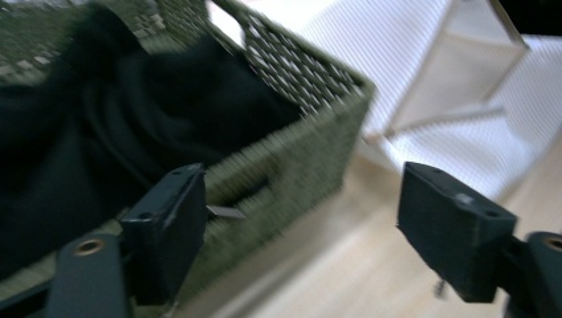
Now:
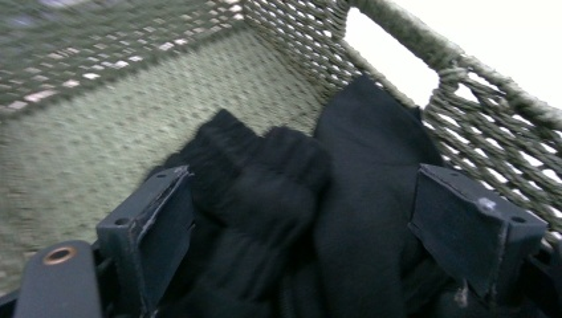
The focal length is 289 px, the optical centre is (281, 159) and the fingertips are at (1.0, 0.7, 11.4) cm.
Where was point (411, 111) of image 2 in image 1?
[240, 54]
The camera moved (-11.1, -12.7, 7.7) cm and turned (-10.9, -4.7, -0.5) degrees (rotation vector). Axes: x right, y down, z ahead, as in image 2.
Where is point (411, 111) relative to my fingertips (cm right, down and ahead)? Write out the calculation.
Match in image 1: (240, 54)
Lens distortion: small
With the camera's turn undone = (240, 54) rotated by (10.9, 4.7, 0.5) degrees = (263, -13)
Disparity in x = 263 - 411 = -148 px
Pixels from centre = 263 - 281 = -18 px
Depth = (focal length × move right - pixels from centre × move ahead) / disparity = (289 × (-11.1) - (-18) × 7.7) / (-148) = (-3207.9 - (-138.6)) / (-148) = -3069.3 / (-148) = 20.7 cm
Right of the camera = (x - centre x) × depth / focal length = (411 - 281) × 20.7 / 289 = 9.3 cm
Down from the camera = (y - centre y) × depth / focal length = (111 - 159) × 20.7 / 289 = -3.4 cm
Offset = (right, down, depth) - fingertips = (9.3, -3.4, 20.7) - (1.0, 0.7, 11.4) = (8.3, -4.1, 9.3) cm
Between the fingers? no
